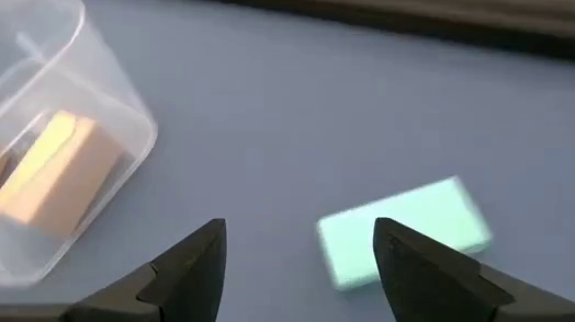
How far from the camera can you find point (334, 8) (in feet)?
0.721

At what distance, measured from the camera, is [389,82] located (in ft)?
0.620

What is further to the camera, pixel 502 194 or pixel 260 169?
pixel 260 169

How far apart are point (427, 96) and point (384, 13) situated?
6.3cm

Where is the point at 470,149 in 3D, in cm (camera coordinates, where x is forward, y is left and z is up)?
(16.1, -8.1, 0.5)

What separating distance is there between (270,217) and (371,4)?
13.5 cm

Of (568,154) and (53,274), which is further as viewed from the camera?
(53,274)

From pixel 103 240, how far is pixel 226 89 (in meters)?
0.109

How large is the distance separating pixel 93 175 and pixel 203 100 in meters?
0.075

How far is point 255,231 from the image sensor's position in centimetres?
16.3

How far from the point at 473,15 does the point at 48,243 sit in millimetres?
254

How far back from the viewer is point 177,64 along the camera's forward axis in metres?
0.233

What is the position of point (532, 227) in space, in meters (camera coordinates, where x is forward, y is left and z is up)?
(0.140, -0.094, -0.026)

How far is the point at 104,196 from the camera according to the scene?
18.4 centimetres

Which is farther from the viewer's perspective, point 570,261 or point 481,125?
point 481,125

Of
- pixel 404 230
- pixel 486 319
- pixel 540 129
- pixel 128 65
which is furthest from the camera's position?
pixel 128 65

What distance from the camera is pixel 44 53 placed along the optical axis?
27.1 cm

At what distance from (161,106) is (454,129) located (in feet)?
0.537

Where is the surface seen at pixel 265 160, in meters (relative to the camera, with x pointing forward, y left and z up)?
(0.182, 0.012, 0.000)

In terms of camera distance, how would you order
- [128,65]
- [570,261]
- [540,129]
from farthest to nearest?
[128,65]
[540,129]
[570,261]

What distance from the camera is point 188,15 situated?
10.07 inches

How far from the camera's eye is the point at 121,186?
0.623ft

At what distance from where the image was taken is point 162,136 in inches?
8.04
